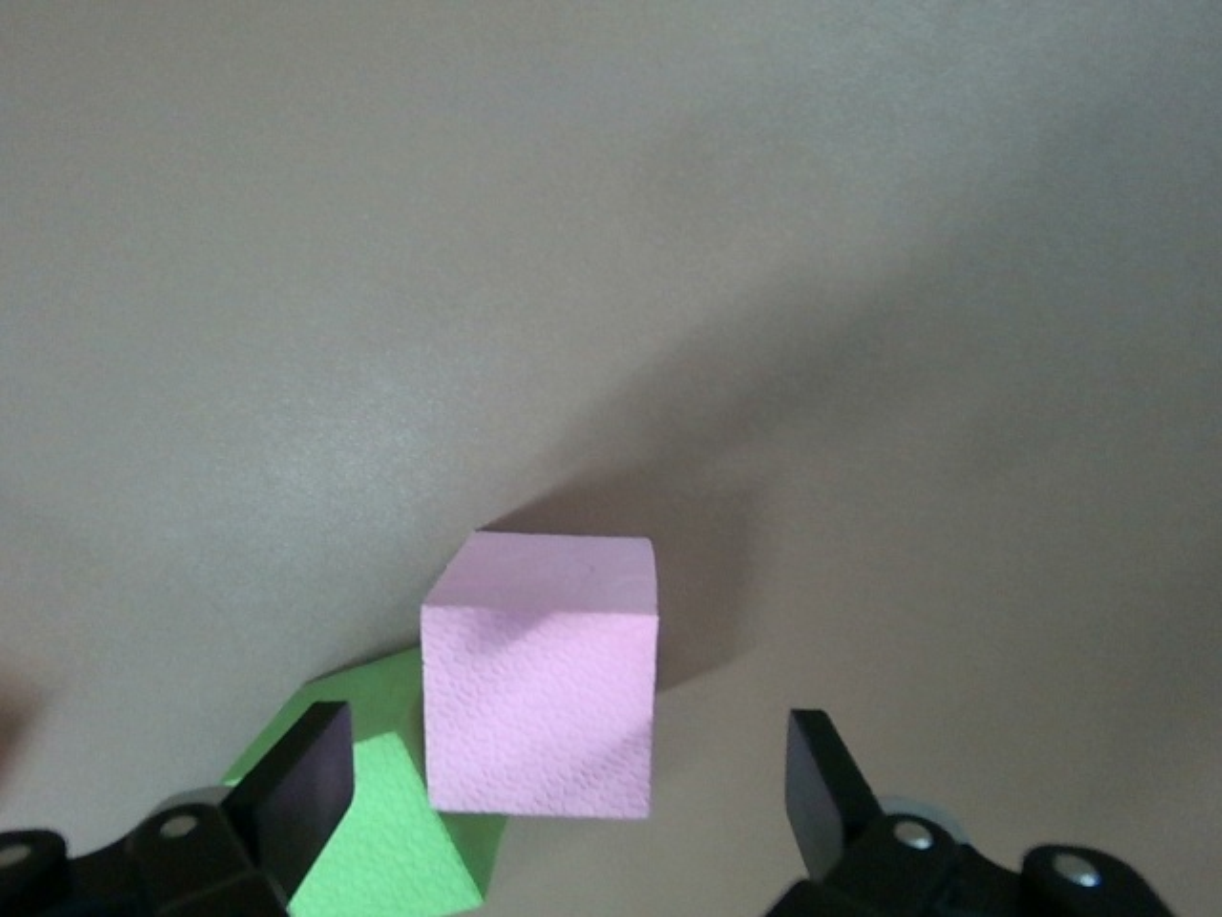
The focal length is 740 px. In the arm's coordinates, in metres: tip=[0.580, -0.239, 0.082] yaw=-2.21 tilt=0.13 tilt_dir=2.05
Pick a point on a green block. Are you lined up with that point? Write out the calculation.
Green block: pixel (401, 858)
Where the gripper would land: (582, 688)
Gap right in the picture: about -0.054 m
Gap up in the picture: about -0.056 m
Picture right, in the arm's axes = (cos(yaw), sin(yaw)) = (cos(-2.21), sin(-2.21)) = (-0.597, -0.803)
Picture up, in the arm's axes = (-sin(yaw), cos(yaw)) = (0.803, -0.597)
Move = gap right * picture right + gap up * picture up = -0.054 * (-0.597, -0.803) + (-0.056) * (0.803, -0.597) = (-0.013, 0.077) m
Target = tip + move = (0.580, -0.239) + (-0.013, 0.077) = (0.567, -0.162) m
Distance to move = sqrt((-0.013)^2 + 0.077^2) = 0.078 m
Lined up (within 0.02 m)? 0.078 >= 0.02, so no
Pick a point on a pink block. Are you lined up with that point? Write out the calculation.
Pink block: pixel (537, 621)
Where the gripper would land: (582, 688)
Gap right in the picture: about -0.011 m
Gap up in the picture: about 0.018 m
Picture right, in the arm's axes = (cos(yaw), sin(yaw)) = (cos(-2.21), sin(-2.21)) = (-0.597, -0.803)
Picture up, in the arm's axes = (-sin(yaw), cos(yaw)) = (0.803, -0.597)
Move = gap right * picture right + gap up * picture up = -0.011 * (-0.597, -0.803) + 0.018 * (0.803, -0.597) = (0.021, -0.002) m
Target = tip + move = (0.580, -0.239) + (0.021, -0.002) = (0.601, -0.241) m
Distance to move = sqrt(0.021^2 + (-0.002)^2) = 0.021 m
Lined up (within 0.02 m)? 0.021 >= 0.02, so no
